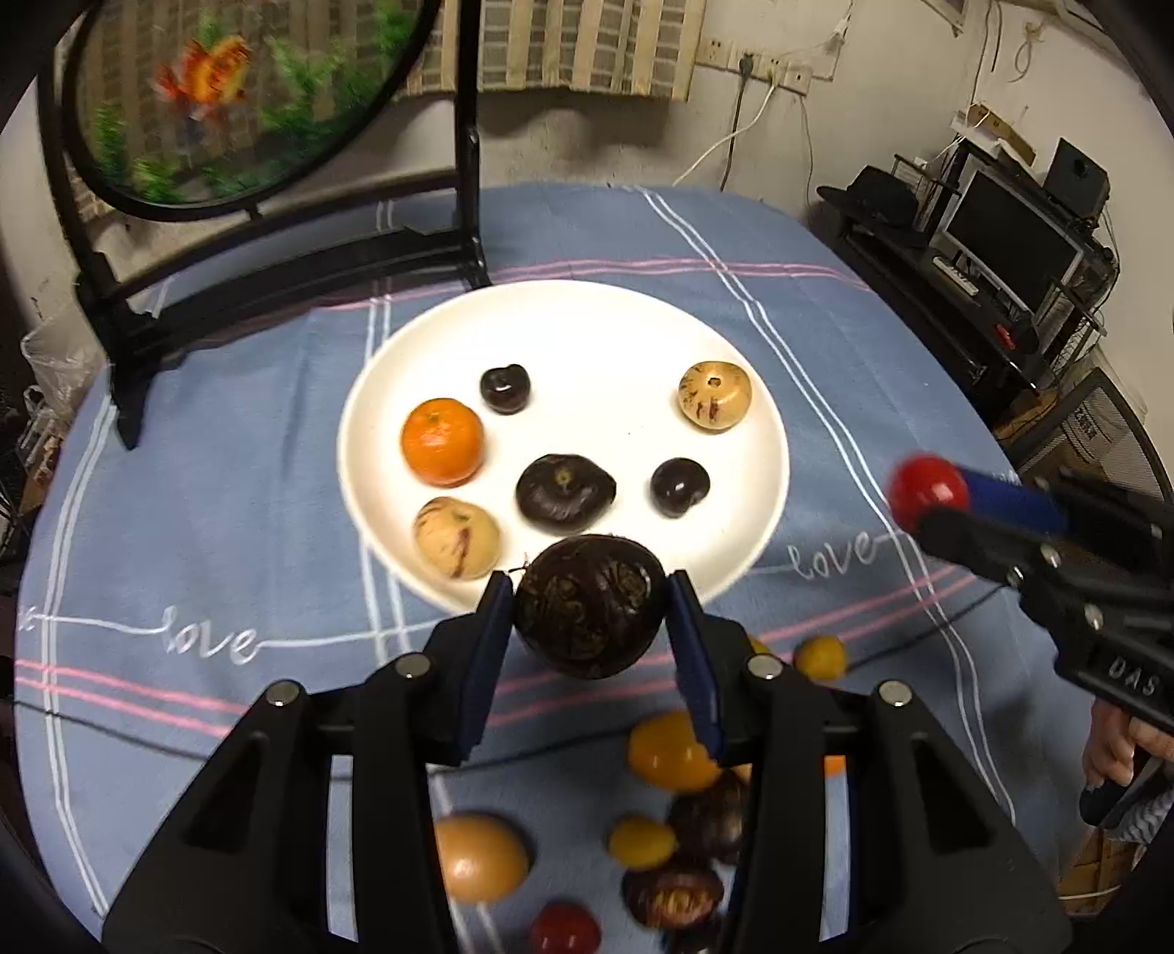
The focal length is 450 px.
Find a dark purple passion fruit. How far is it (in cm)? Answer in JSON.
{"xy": [591, 606], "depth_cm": 11.1}
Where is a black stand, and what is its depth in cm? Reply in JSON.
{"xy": [318, 268], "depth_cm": 29.3}
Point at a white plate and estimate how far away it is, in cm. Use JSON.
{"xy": [588, 316], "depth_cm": 31.6}
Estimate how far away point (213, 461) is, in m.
0.229
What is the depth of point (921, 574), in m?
0.232
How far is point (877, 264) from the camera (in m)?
0.870
